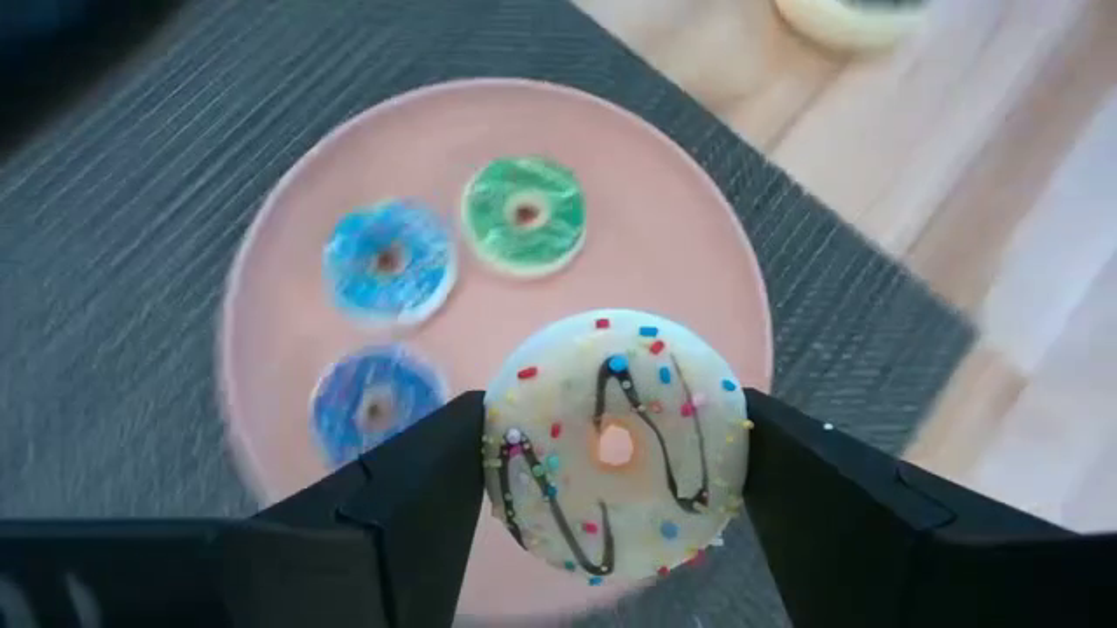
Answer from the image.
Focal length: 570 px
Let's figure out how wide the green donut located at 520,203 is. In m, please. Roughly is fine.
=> Something like 0.05 meters.
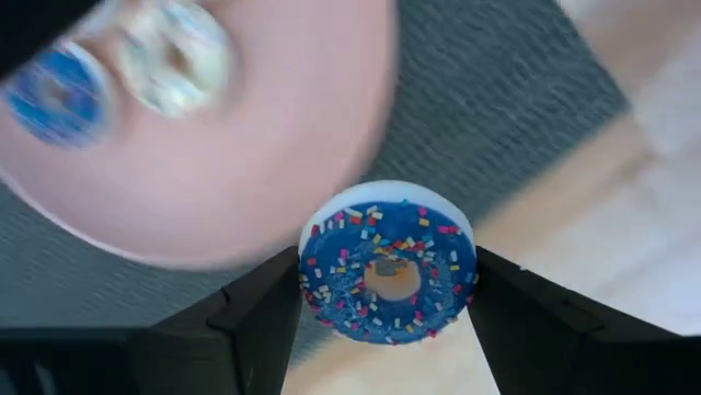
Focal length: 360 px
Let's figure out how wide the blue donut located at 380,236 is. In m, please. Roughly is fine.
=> Something like 0.05 meters.
